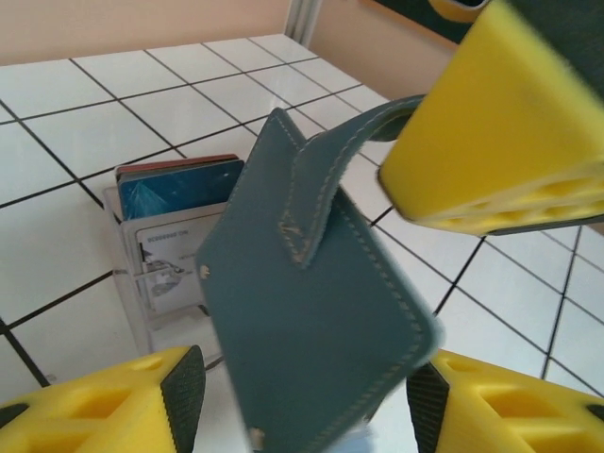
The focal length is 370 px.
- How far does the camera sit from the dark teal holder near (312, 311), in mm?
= 99
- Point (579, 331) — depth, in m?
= 0.371
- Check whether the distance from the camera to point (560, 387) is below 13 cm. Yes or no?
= Yes.
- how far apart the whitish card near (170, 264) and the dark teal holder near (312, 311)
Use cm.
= 16.1
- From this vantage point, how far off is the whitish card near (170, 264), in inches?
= 9.3
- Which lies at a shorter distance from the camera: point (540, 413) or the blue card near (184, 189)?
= point (540, 413)
